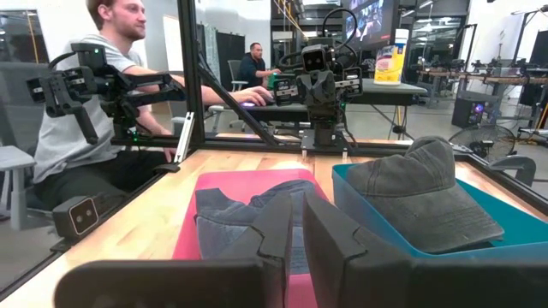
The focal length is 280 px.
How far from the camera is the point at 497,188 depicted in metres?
0.561

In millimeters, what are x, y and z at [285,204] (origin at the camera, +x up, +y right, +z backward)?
(-16, 4, -88)

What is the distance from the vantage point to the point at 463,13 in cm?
438.5

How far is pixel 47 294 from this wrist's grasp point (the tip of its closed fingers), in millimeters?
371

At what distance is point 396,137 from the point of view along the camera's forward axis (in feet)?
4.571

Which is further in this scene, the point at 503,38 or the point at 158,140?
the point at 503,38

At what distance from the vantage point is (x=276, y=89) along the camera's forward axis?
603 millimetres

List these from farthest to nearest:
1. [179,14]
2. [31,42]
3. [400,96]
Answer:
[31,42]
[400,96]
[179,14]

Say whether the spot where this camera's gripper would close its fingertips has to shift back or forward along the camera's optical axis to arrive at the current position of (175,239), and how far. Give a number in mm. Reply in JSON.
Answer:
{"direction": "forward", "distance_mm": 298}

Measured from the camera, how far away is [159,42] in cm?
489.1

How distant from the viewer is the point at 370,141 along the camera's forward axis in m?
0.835

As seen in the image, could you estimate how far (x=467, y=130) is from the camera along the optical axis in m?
2.478

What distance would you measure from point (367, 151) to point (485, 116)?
442.8 centimetres

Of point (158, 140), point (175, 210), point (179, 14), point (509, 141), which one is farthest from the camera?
point (509, 141)

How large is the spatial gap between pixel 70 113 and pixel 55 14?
194.62 inches

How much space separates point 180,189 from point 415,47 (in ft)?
17.809

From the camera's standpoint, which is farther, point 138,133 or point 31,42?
point 31,42

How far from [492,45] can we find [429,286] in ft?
18.582

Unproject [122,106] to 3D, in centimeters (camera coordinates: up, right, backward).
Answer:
(14.2, -43.5, -79.6)

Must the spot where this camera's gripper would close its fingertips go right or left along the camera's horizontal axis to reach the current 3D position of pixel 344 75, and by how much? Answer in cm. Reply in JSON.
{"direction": "right", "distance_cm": 14.4}

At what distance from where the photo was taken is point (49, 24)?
4160 mm

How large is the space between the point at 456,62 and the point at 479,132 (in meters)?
2.751

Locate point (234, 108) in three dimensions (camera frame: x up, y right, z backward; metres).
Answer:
(0.129, -0.103, -0.754)

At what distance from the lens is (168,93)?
2.917 ft

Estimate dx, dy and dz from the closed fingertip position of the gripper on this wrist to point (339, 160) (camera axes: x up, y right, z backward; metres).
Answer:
(0.006, 0.162, -0.594)

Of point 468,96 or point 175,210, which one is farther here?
point 468,96

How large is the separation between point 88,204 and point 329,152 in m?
0.545
